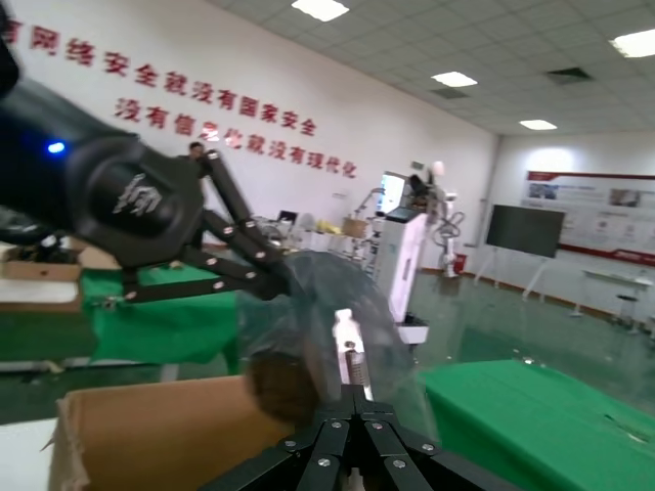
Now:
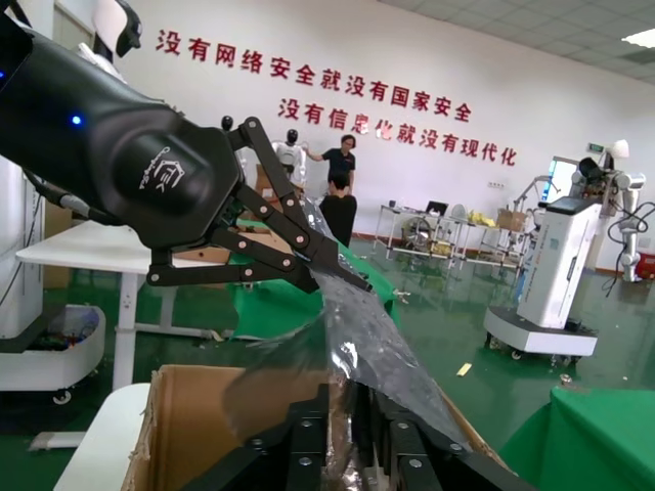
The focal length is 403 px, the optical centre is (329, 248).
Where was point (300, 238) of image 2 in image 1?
[260, 254]
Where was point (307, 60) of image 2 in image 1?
[148, 60]
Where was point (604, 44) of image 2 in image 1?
[419, 79]
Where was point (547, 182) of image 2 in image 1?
[381, 194]
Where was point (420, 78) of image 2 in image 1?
[268, 90]
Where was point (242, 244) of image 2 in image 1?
[211, 261]
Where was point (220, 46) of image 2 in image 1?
[37, 29]
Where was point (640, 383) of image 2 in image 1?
[458, 359]
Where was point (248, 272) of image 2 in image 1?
[217, 285]
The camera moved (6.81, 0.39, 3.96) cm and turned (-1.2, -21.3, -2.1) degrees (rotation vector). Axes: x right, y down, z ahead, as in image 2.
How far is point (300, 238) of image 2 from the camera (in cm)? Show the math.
In image 1: (260, 254)
Lens distortion: small
Without the rotation = (260, 254) rotated by (1.2, 21.3, 2.1) degrees = (412, 246)
Disparity in x = 412 - 300 = 112 px
Pixels from centre = 412 - 329 = 83 px
Depth = (focal length * move right - pixels from centre * move ahead) / disparity = (403 * 6.81 - 83 * 3.96) / 112 = (2744.43 - 328.68) / 112 = 2415.75 / 112 = 21.6 cm
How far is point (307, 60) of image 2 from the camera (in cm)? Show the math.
In image 1: (148, 60)
Lens distortion: small
Without the rotation = (148, 60) rotated by (1.2, 21.3, 2.1) degrees = (314, 63)
Disparity in x = 314 - 307 = 7 px, too small to triangulate
Estimated depth ~ 527.4 cm
